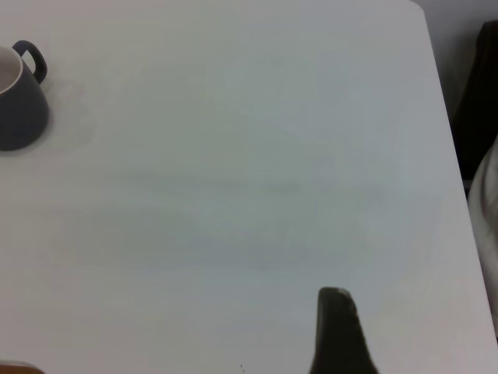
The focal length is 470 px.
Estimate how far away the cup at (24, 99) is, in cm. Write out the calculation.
Actual span ≈ 12.1 cm
Endpoints: (24, 40), (24, 146)
Span in the image = 146 − 40 = 106 px
Distance = focal length × actual span ÷ span in the image = 470 × 12.1 ÷ 106 = 53.7 cm
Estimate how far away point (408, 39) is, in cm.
63.1
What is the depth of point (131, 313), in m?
0.451
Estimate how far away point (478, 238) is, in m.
0.594
